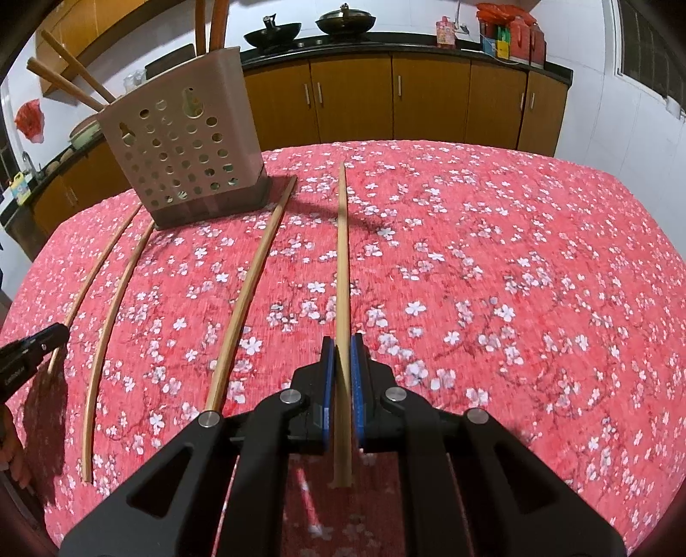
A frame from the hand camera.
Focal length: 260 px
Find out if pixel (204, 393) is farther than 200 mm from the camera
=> no
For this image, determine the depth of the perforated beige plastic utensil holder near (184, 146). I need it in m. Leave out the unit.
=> 0.164
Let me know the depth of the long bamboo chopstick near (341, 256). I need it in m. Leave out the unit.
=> 0.169
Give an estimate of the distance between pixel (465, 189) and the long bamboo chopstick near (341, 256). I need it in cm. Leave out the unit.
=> 14.4
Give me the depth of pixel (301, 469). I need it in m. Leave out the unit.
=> 0.092
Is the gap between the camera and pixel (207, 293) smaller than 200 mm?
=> yes
